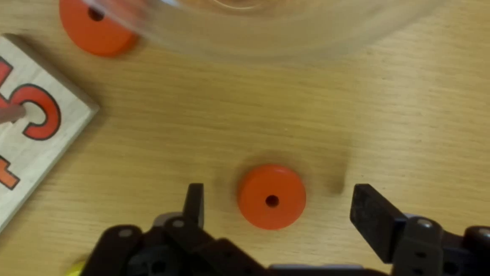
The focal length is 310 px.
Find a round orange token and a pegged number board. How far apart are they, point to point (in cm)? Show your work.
Round orange token: at (271, 199), depth ≈ 17.5 cm
Pegged number board: at (18, 148), depth ≈ 16.1 cm
Gap across the image ≈ 13.7 cm
Depth gap = 17.5 - 16.1 = 1.4 cm
Straight-line distance = √(gap across the image² + depth gap²) = √(13.7² + 1.4²) = 13.8 cm
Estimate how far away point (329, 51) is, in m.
0.154
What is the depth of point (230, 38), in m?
0.153
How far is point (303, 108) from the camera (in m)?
0.162
